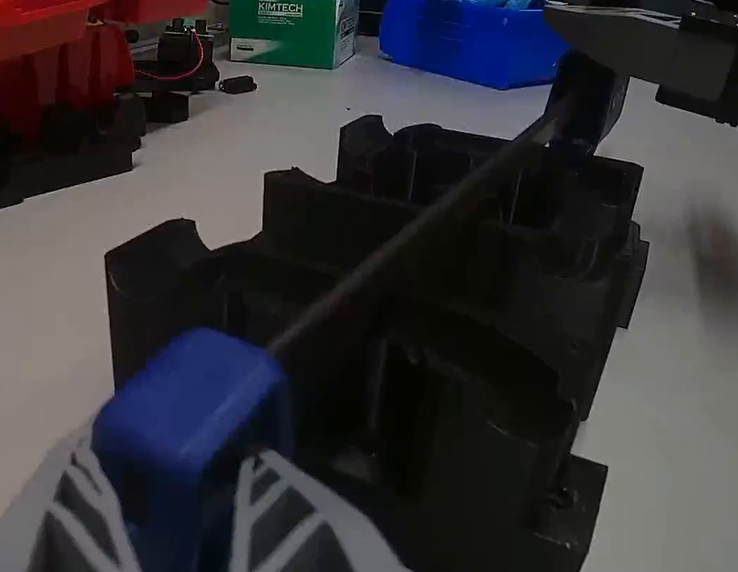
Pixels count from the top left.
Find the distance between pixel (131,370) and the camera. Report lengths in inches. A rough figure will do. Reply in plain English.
The z-distance from the camera to pixel (131,370) is 7 in.
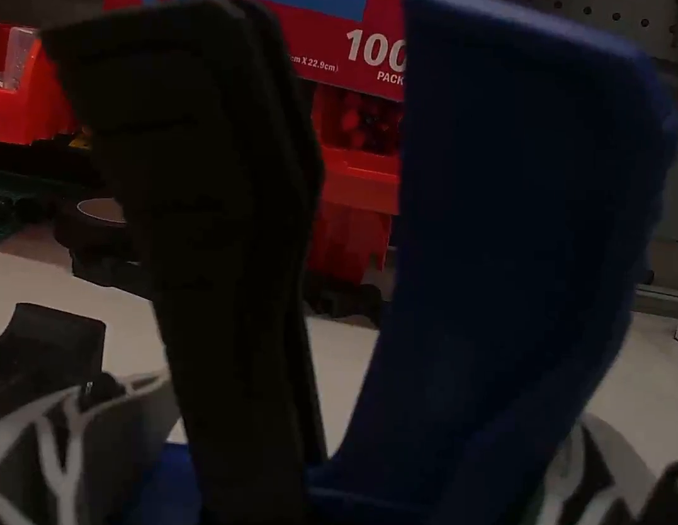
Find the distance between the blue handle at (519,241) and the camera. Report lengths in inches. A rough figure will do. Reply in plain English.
The z-distance from the camera to the blue handle at (519,241) is 3 in.
